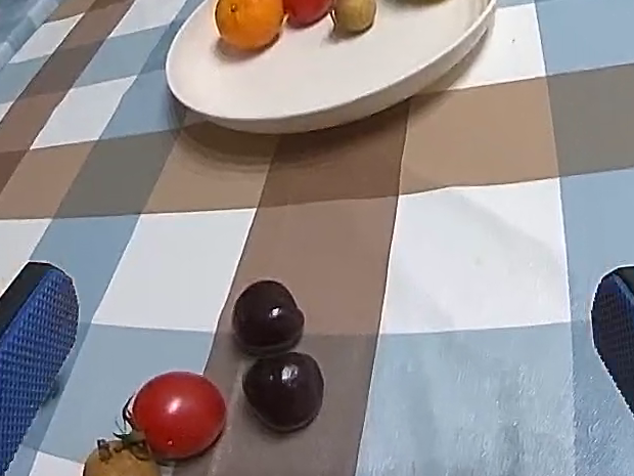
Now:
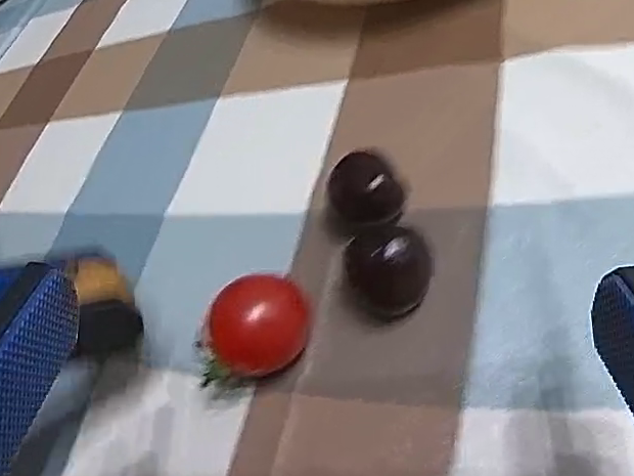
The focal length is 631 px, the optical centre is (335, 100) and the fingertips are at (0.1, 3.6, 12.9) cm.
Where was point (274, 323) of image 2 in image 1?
[192, 415]
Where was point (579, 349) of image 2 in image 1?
[454, 462]
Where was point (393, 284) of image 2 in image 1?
[289, 402]
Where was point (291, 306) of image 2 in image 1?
[207, 401]
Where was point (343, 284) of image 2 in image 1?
[244, 401]
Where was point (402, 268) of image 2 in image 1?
[297, 390]
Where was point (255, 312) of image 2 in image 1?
[174, 404]
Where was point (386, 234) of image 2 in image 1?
[282, 359]
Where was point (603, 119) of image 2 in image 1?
[487, 256]
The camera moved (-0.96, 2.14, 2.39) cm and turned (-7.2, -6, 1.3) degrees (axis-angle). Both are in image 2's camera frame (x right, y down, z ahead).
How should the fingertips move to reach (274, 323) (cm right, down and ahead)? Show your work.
In image 1: (192, 415)
Lens distortion: too large to triangulate
Depth by eye ≈ 17.3 cm
Right of the camera ≈ -1.8 cm
Down from the camera ≈ 6.4 cm
Offset = (right, down, depth) - fingertips = (-1.8, 6.4, 17.3) - (0.1, 3.6, 12.9) = (-1.9, 2.8, 4.4) cm
Between the fingers? no
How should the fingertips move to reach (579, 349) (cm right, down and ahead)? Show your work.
In image 1: (454, 462)
Lens distortion: too large to triangulate
Depth by eye ≈ 15.0 cm
Right of the camera ≈ 6.5 cm
Down from the camera ≈ 6.7 cm
Offset = (right, down, depth) - fingertips = (6.5, 6.7, 15.0) - (0.1, 3.6, 12.9) = (6.4, 3.1, 2.1) cm
Between the fingers? no
